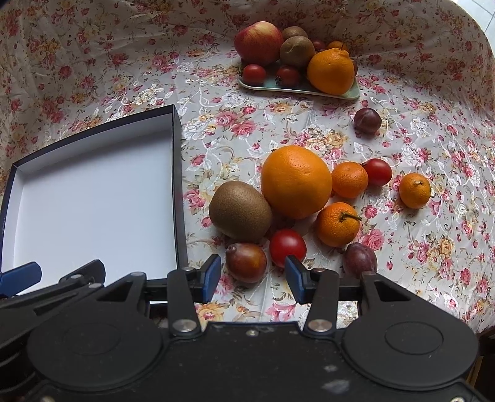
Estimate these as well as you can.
(1) Where the apple near column 258, row 44 currently is, that's where the red tomato near column 286, row 242 should go; what's the move in the camera's left/right, up/down and forward/back directions? Use cm.
Solution: 2.2 to the left / 26.0 up / 7.1 forward
(2) Is the kiwi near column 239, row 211 narrow enough to fit between gripper fingers that open to 9cm?
Solution: yes
(3) Considering only the image's vertical axis, to reach the kiwi, which way does the apple need to move?
Solution: down
